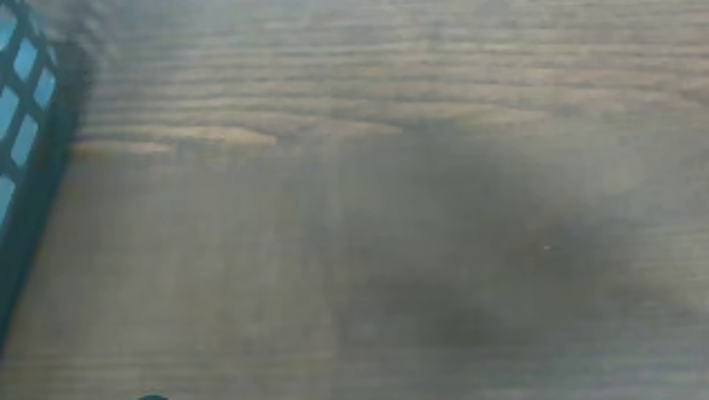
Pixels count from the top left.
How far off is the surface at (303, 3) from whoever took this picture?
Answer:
0.485 meters
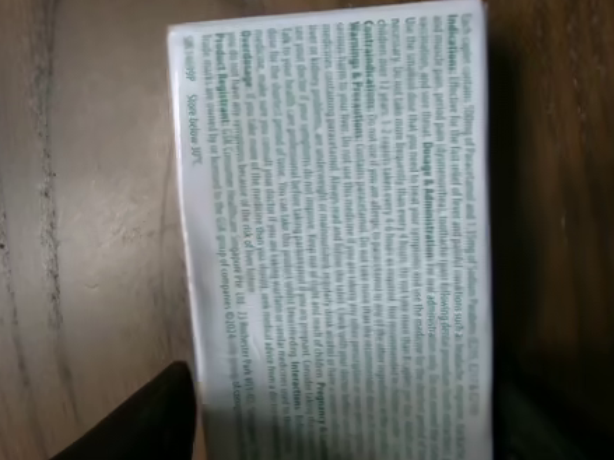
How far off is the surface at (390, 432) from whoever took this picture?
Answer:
0.079 meters
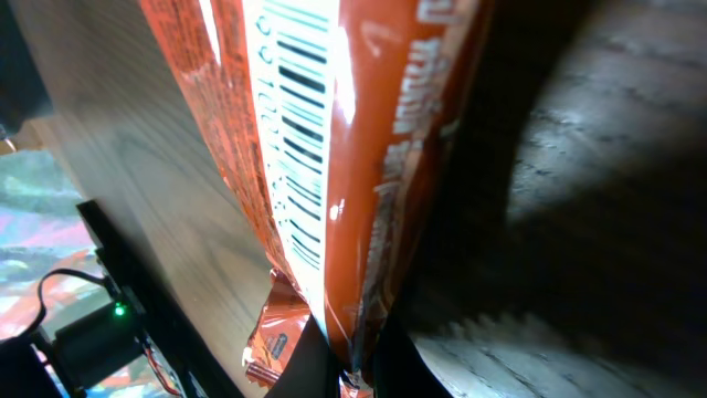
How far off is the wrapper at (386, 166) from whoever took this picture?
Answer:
0.050 meters
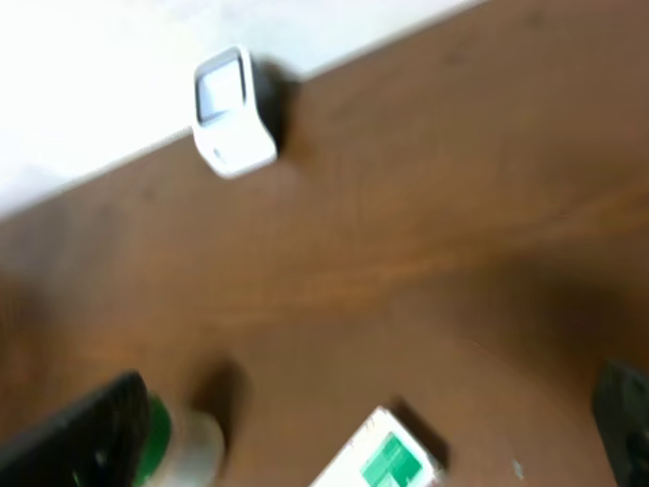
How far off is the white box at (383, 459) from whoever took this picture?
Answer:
0.264 meters
